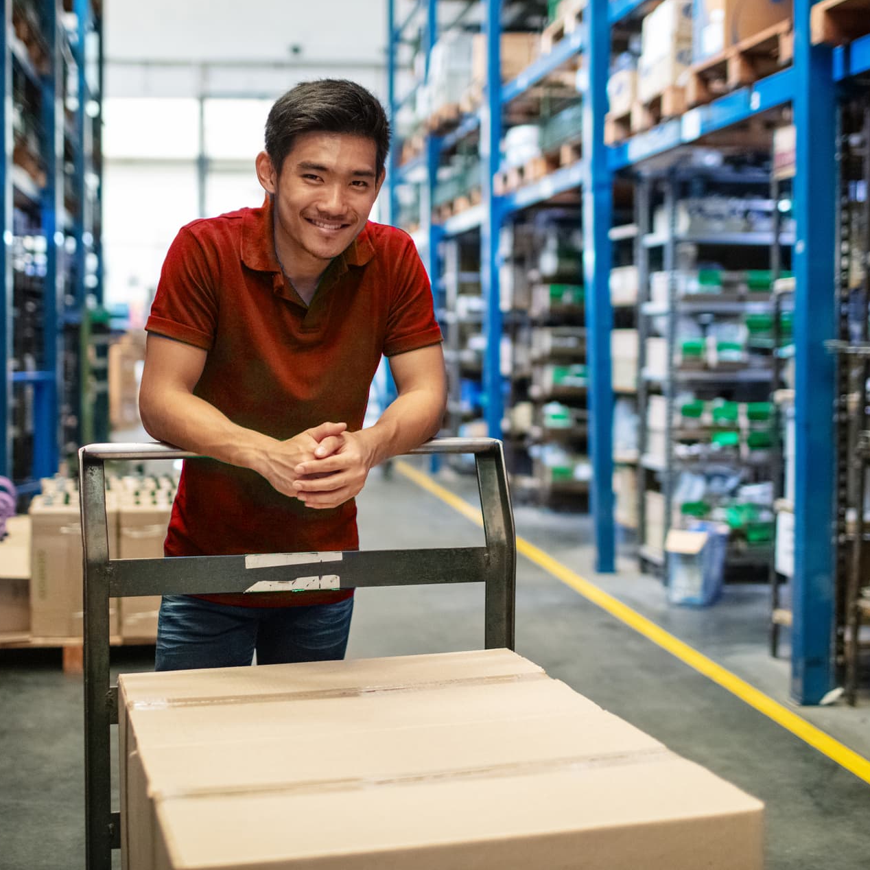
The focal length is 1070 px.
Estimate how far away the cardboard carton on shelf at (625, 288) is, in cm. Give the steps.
Endpoints: (624, 266), (624, 306)
Physical span ≈ 30.8 cm
Span in the image = 306 − 266 = 40 px
Distance = focal length × physical span / span in the image = 1070 × 30.8 / 40 = 823.9 cm
